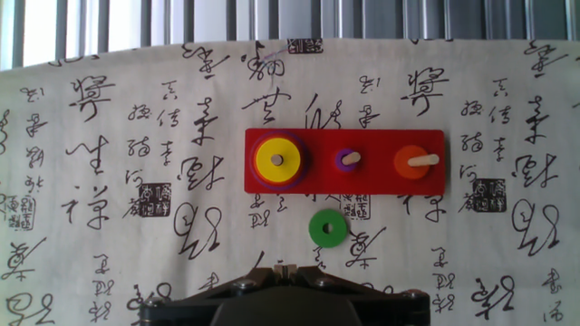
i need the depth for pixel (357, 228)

roughly 37.5 cm

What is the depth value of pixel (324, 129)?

roughly 38.2 cm

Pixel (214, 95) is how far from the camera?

roughly 38.0 cm

